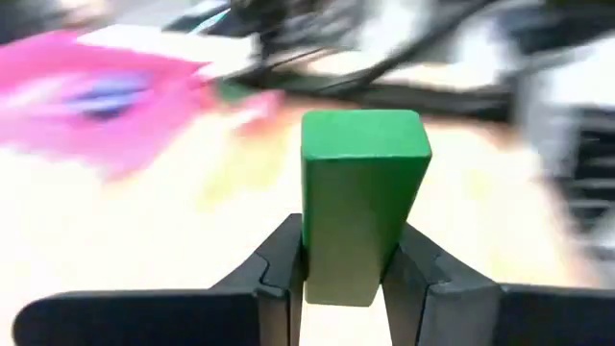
Please compute the straight-line distance between the green block @ (x=362, y=196) and point (x=430, y=105). In millimeters, please. A rough figure will do. Tell me briefly.
My estimate is 450 millimeters.

Please compute the straight-line distance between point (x=394, y=186) and point (x=554, y=121). In millimeters, please. A rough figure will do. Tell me briefly.
My estimate is 531 millimeters.

Please compute the straight-line distance between point (x=314, y=161) and point (x=327, y=123). In millimeters, please. A rough figure will do. Tell me briefly.
My estimate is 9 millimeters.

Please compute the straight-line distance between point (x=583, y=178) and point (x=24, y=304). In millimeters, please. A rough figure will do. Tell me briefly.
My estimate is 671 millimeters.

